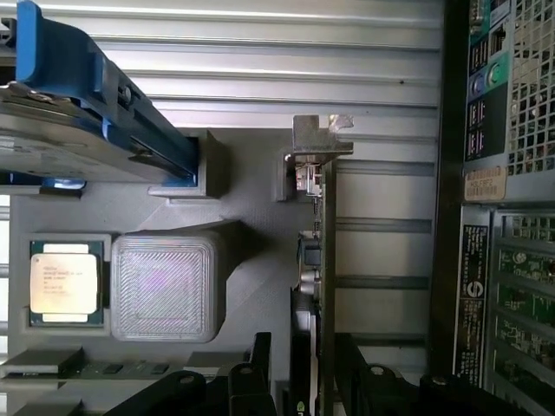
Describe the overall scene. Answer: A grey fixture holding computer parts sits on a ridged, light metallic surface. It holds a processor, a part with a blue plastic piece, and an upright circuit board with a metal bracket, with black gripper fingers around the board at the bottom. A computer chassis with rear ports and vented panels is along the right side.
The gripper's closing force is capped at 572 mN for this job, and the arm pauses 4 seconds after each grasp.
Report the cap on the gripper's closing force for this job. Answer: The gripper's closing force is capped at 572 mN.
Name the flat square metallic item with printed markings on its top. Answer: A computer processor (CPU)
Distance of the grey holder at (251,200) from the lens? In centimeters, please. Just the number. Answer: 23
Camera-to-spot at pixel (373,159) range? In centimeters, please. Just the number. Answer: 23
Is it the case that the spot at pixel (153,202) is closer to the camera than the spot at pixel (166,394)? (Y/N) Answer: N
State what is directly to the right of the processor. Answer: A raised grey block with a rounded square, ribbed top is directly to the right of the processor.
